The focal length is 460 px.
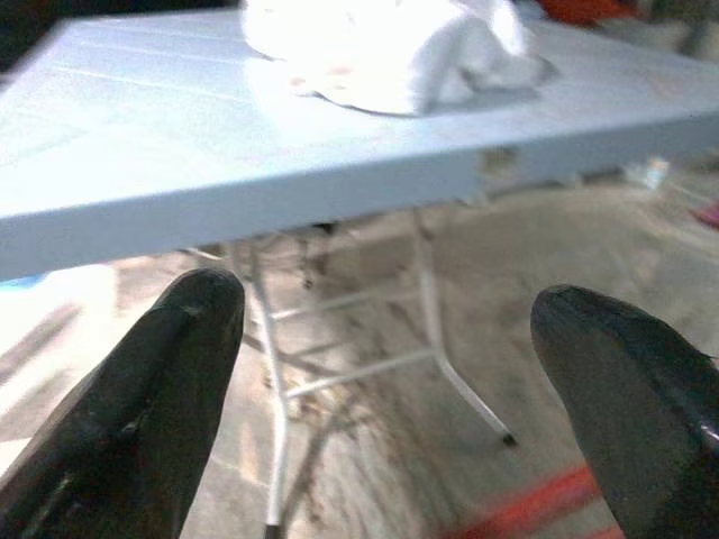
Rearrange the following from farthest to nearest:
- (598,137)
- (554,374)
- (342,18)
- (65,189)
1. (342,18)
2. (598,137)
3. (65,189)
4. (554,374)

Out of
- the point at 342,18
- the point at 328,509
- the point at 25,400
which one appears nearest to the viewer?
the point at 342,18

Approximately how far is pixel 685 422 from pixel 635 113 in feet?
1.36

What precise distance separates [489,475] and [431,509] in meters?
0.13

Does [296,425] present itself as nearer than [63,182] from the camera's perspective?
No

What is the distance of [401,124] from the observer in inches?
14.60

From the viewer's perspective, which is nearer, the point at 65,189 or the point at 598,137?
the point at 65,189

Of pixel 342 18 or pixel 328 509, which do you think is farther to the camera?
pixel 328 509

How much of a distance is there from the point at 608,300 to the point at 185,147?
1.045 feet

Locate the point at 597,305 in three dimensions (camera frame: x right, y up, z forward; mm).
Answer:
(42, -7, 83)

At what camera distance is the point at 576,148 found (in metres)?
0.36

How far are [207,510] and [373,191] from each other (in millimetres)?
784

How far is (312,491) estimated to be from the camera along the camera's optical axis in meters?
0.87

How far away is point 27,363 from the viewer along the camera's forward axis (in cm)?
112.0

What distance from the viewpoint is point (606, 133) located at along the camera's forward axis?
369 millimetres

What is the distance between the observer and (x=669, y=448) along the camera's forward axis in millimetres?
62

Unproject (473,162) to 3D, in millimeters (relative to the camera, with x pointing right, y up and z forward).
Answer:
(79, 78, 336)

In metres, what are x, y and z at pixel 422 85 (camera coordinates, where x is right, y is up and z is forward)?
(0.047, 0.152, 0.379)

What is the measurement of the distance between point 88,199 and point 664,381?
296 mm

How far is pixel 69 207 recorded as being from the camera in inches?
10.31

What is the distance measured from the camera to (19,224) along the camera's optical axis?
0.834 ft

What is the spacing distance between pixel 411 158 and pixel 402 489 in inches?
29.36

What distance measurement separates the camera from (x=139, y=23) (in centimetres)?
80.2
